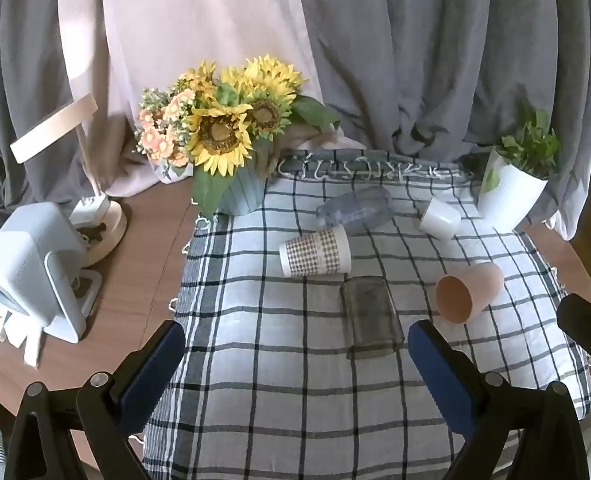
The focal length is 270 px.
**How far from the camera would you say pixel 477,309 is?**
29.7 centimetres.

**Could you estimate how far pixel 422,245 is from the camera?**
44.6 centimetres.

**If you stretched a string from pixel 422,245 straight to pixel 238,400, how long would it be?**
38.2 centimetres.

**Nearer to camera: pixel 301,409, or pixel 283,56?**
Pixel 301,409.

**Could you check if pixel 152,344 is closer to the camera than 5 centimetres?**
No.

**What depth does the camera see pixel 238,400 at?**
27.7 centimetres.

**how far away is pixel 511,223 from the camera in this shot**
45.1 centimetres.

